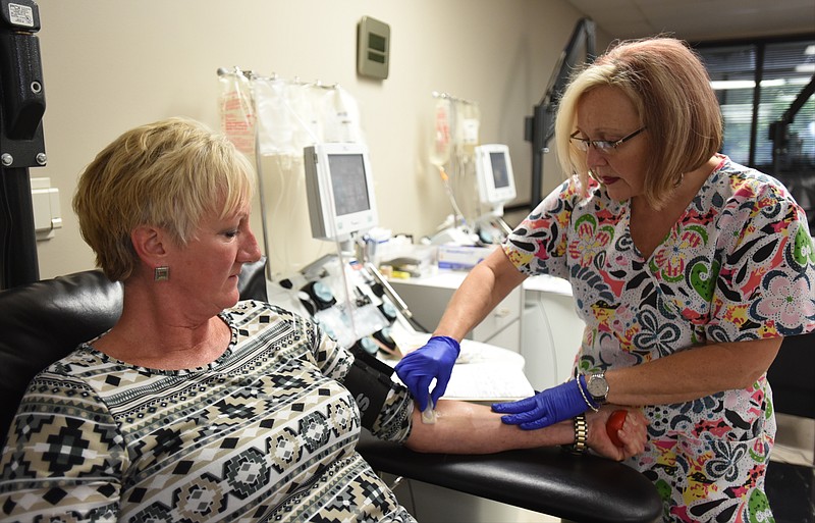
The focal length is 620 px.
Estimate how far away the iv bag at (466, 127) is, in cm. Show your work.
Edge pixels: (466, 100), (465, 162)
Physical size ≈ 31.2 cm
Apparent size = √((466 - 465)² + (162 - 100)²) = 62 px
Depth = focal length × physical size / apparent size = 620 × 31.2 / 62 = 312.0 cm
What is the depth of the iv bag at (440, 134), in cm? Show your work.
Edge pixels: (443, 94), (439, 167)
Physical size ≈ 35.1 cm
Apparent size = √((443 - 439)² + (167 - 94)²) = 73 px
Depth = focal length × physical size / apparent size = 620 × 35.1 / 73 = 298.1 cm
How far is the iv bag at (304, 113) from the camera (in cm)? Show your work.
Edge pixels: (297, 79), (308, 145)
Physical size ≈ 20.8 cm
Apparent size = √((308 - 297)² + (145 - 79)²) = 67 px
Depth = focal length × physical size / apparent size = 620 × 20.8 / 67 = 192.5 cm
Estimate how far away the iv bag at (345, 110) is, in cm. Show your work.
Edge pixels: (339, 85), (339, 142)
Physical size ≈ 19.1 cm
Apparent size = 142 - 85 = 57 px
Depth = focal length × physical size / apparent size = 620 × 19.1 / 57 = 207.8 cm
